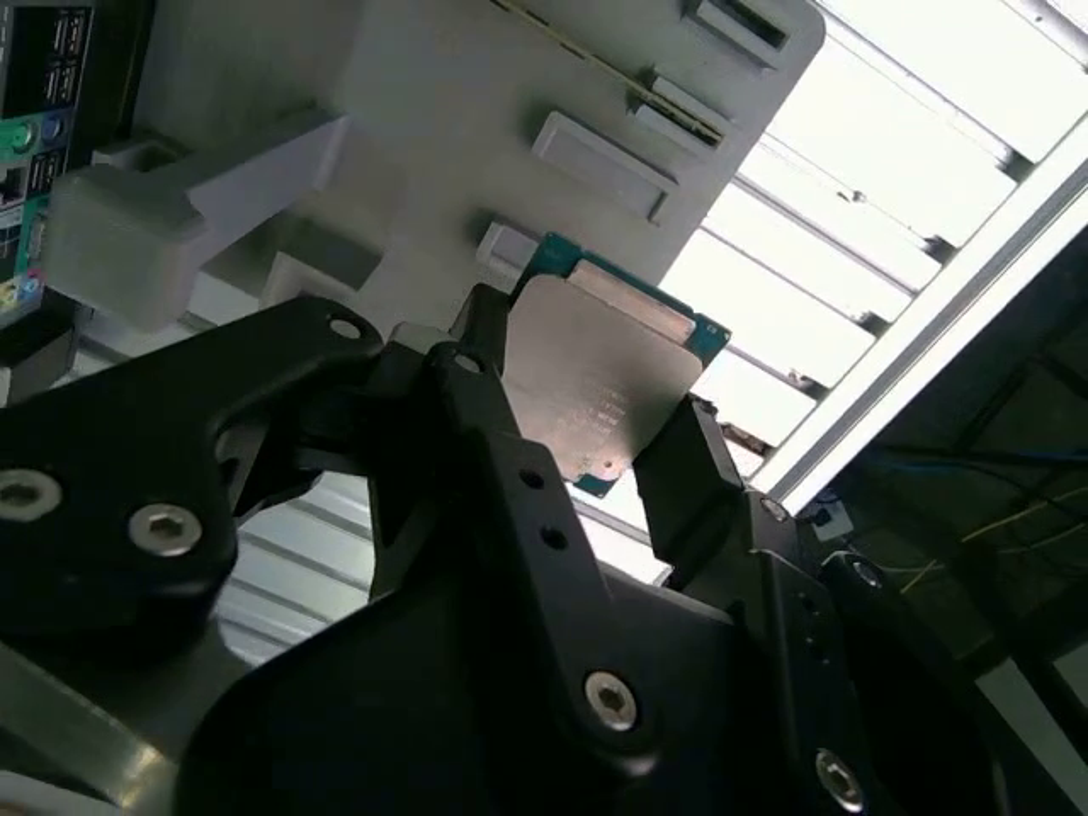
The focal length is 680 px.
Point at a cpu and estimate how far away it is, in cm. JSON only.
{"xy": [609, 378], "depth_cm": 14.3}
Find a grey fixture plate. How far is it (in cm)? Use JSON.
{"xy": [427, 118], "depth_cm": 25.9}
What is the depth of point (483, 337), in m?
0.123
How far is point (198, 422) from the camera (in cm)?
7.4
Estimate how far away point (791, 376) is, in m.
0.319
